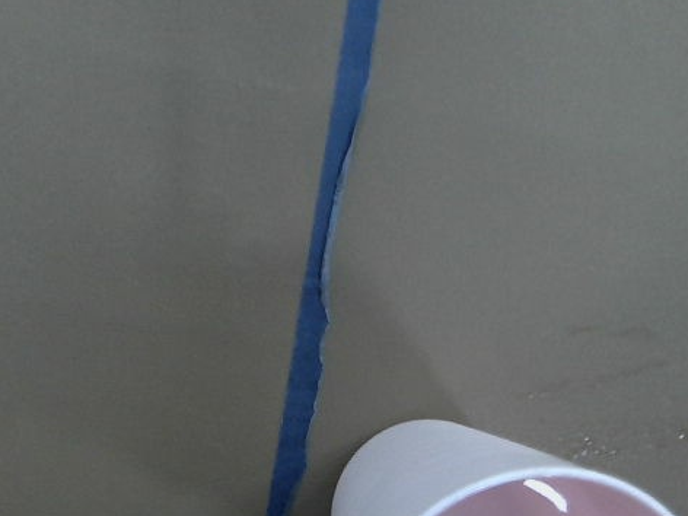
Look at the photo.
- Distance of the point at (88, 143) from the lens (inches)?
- Approximately 7.9 in
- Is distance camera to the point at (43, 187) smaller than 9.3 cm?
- No
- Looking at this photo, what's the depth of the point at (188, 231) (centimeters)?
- Approximately 20.7 cm
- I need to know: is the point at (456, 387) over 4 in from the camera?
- Yes
